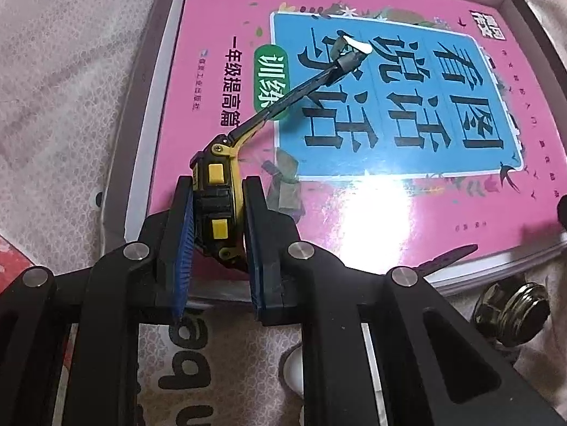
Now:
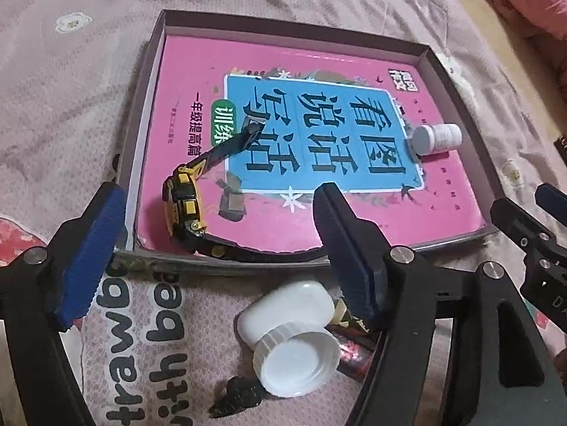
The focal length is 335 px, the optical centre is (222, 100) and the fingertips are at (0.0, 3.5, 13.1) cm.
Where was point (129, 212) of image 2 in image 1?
[133, 211]
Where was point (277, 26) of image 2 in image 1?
out of view
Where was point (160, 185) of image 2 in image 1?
[181, 171]
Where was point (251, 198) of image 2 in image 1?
[311, 189]
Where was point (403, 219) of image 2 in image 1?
[500, 213]
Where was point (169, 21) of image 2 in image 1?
out of view
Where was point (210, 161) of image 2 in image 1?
[254, 134]
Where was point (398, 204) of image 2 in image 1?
[496, 192]
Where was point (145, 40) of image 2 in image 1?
out of view
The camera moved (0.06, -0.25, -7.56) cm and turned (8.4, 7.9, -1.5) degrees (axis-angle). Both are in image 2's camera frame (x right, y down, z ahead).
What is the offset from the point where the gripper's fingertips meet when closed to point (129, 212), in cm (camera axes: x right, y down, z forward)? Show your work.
Match in image 1: (133, 211)
Lens distortion: small
With the camera's turn undone = (133, 211) rotated by (-8.4, -7.9, 1.5) degrees = (70, 273)
Disparity in y = 273 - 212 = 61 px
Pixels from centre = 273 - 100 = 173 px
Depth = (focal length × move down - pixels from centre × move ahead) / disparity = (335 × (-0.25) - 173 × (-7.56)) / 61 = (-83.75 - (-1307.88)) / 61 = 1224.13 / 61 = 20.1 cm
Right of the camera ≈ -6.0 cm
Down from the camera ≈ 7.2 cm
Offset = (right, down, depth) - fingertips = (-6.0, 7.2, 20.1) - (0.0, 3.5, 13.1) = (-6.0, 3.7, 7.0) cm
Would closing now pinch that exact spot? no
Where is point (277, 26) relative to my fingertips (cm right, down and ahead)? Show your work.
Match in image 1: out of view, so can't triangulate
Depth by eye ≈ 32.3 cm
Right of the camera ≈ 5.4 cm
Down from the camera ≈ -7.4 cm
Offset = (right, down, depth) - fingertips = (5.4, -7.4, 32.3) - (0.0, 3.5, 13.1) = (5.4, -10.9, 19.2) cm
Would closing now pinch that exact spot? no
